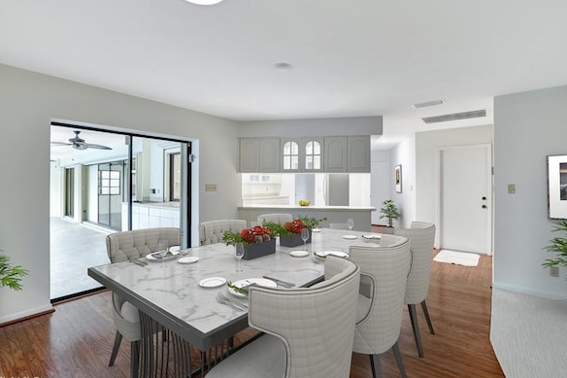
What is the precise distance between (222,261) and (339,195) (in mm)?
3273

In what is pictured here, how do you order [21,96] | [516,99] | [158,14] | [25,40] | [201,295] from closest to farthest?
1. [201,295]
2. [158,14]
3. [25,40]
4. [21,96]
5. [516,99]

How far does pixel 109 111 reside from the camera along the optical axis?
10.7ft

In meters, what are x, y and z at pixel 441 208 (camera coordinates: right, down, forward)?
(3.05, 0.37, 5.36)

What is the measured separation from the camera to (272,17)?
183 cm

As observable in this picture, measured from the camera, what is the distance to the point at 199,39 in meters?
2.10

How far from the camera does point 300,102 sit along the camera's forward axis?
3.75 meters

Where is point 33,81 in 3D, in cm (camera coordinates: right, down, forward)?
(-246, -106, 273)

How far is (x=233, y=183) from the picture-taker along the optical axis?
4.93 metres

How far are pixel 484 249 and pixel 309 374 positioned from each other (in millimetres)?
5363

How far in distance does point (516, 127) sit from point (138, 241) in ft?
14.2

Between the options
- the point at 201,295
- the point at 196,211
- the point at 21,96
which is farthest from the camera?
the point at 196,211

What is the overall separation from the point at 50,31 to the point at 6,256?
2079 millimetres

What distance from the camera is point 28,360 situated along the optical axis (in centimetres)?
206

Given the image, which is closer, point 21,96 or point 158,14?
point 158,14

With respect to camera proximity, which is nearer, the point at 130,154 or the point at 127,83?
the point at 127,83

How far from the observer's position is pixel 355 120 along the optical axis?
4.55m

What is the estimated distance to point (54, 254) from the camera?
4.56m

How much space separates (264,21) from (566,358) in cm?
331

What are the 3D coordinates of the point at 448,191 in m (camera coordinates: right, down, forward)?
(3.13, 0.05, 5.27)

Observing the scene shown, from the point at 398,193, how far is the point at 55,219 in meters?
8.05

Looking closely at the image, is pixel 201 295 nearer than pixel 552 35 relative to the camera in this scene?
Yes

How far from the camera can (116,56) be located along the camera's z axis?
2.41 metres
